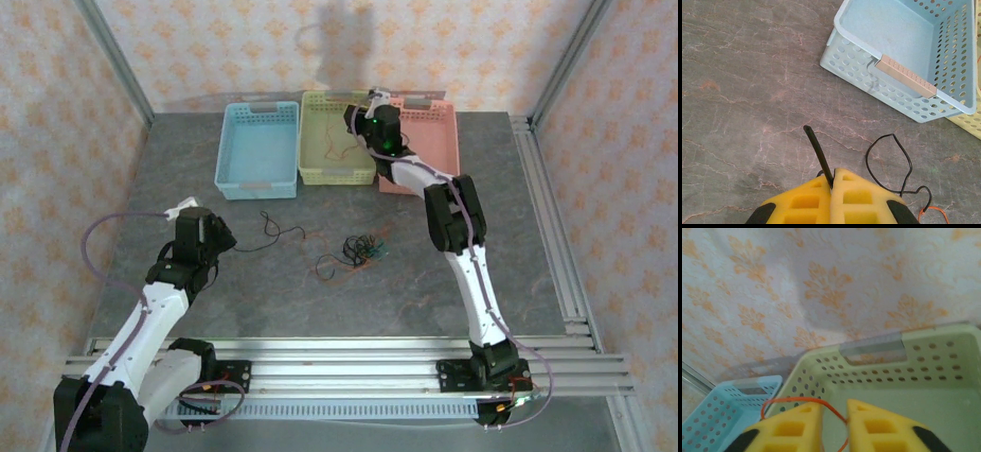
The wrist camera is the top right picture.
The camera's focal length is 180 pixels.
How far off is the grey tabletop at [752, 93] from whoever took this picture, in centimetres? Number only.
22.2
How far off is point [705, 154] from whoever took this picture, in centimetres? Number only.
18.4
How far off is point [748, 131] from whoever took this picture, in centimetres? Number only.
20.7
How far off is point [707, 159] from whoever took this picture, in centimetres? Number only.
18.4
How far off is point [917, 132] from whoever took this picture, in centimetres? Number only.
29.6
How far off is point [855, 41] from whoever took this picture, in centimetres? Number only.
19.3
